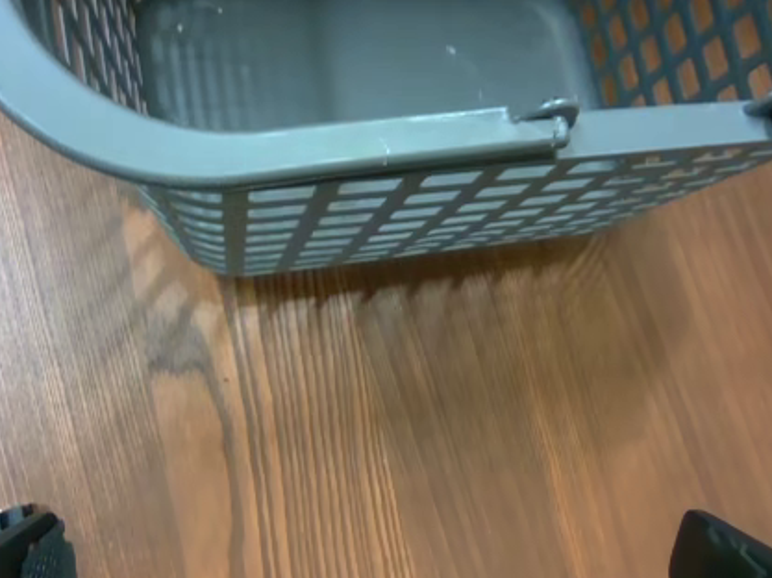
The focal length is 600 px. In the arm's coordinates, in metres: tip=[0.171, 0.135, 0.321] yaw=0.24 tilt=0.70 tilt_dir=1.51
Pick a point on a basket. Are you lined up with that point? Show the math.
Basket: at (337, 130)
Going straight down, the gripper lands at: (255, 479)
Error right in the image ≈ 0.004 m
Error up in the image ≈ 0.106 m
Image right, in the arm's axes = (cos(yaw), sin(yaw)) = (cos(0.24), sin(0.24)) = (0.971, 0.238)
Image up, in the arm's axes = (-sin(yaw), cos(yaw)) = (-0.238, 0.971)
Move = error right × image right + error up × image up = 0.004 × (0.971, 0.238) + 0.106 × (-0.238, 0.971) = (-0.021, 0.104) m
Goal = tip + move = (0.171, 0.135) + (-0.021, 0.104) = (0.150, 0.239) m
Length of the move = √((-0.021)² + 0.104²) = 0.106 m
Lined up (within 0.02 m)? 0.106 ≥ 0.02, so no
